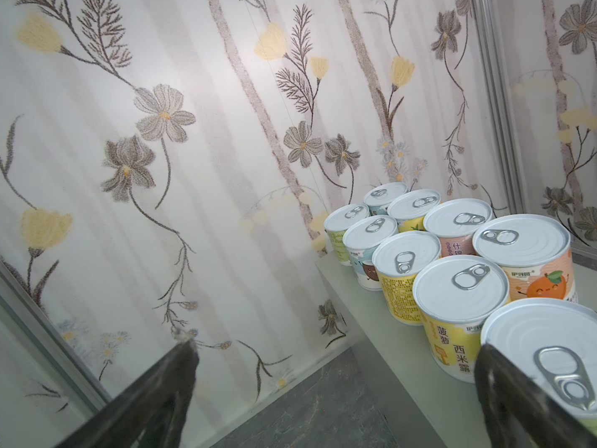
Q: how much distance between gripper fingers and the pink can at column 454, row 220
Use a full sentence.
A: The gap between the jaw tips and the pink can at column 454, row 220 is about 0.270 metres.
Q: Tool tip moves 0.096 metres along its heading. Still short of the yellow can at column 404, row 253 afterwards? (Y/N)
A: Y.
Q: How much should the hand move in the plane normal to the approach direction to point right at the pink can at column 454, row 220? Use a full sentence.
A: To center the pink can at column 454, row 220 on the tool axis, the gripper moves 0.143 metres right and 0.083 metres down.
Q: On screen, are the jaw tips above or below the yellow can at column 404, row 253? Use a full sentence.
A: In the camera image, the jaw tips are below the yellow can at column 404, row 253.
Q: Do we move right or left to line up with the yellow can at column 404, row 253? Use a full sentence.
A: To center on the yellow can at column 404, row 253, the arm must translate right.
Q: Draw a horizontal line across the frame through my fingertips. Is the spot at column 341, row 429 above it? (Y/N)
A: N.
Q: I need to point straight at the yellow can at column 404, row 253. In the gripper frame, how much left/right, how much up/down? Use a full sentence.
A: The in-plane displacement from the gripper axis to the yellow can at column 404, row 253 amounts to 0.080 metres right and 0.105 metres down.
